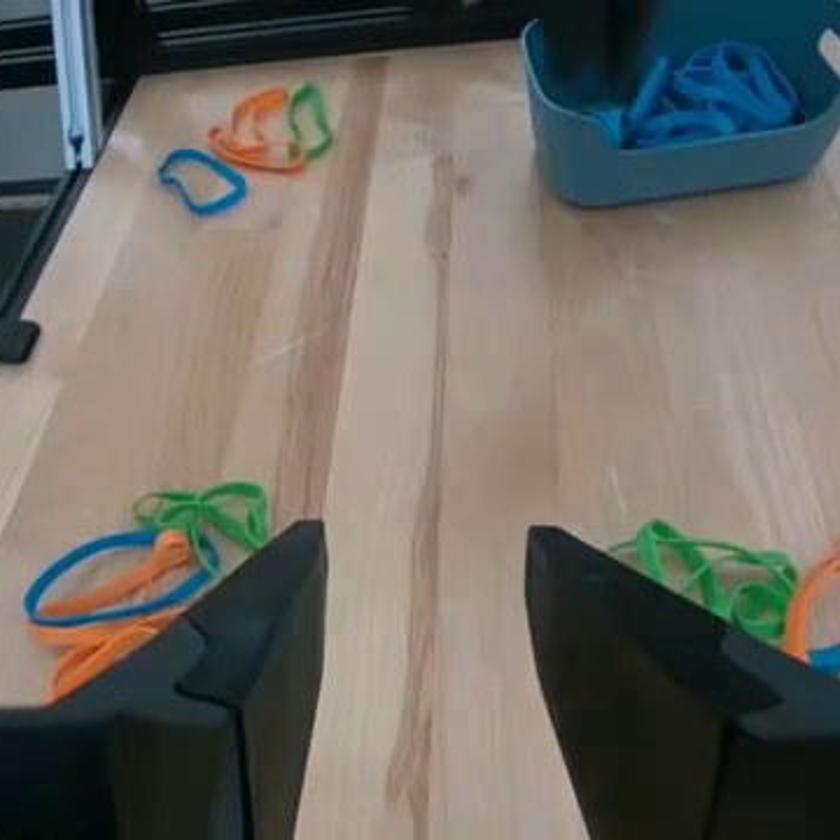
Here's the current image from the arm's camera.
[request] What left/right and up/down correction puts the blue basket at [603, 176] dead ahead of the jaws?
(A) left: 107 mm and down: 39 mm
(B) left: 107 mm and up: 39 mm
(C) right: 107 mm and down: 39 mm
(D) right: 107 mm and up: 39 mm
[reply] (D)
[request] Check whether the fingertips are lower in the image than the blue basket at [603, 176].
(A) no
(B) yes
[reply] (B)
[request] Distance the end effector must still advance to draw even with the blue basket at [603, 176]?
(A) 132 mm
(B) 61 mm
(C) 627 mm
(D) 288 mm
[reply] (D)
